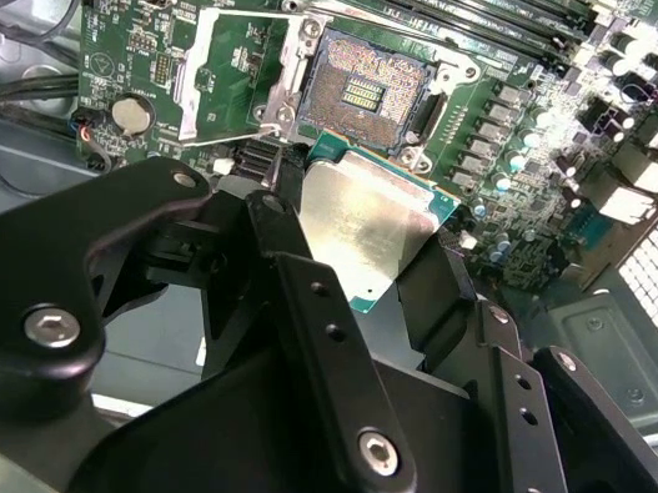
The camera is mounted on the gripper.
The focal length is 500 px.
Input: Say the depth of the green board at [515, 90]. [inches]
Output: 9.7
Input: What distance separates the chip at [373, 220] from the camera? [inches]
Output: 5.8
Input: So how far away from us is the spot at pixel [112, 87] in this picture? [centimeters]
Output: 25.7
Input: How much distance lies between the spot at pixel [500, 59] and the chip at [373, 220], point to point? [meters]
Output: 0.148
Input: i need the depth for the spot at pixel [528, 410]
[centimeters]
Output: 9.0
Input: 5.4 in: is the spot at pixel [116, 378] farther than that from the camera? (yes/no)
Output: Yes.
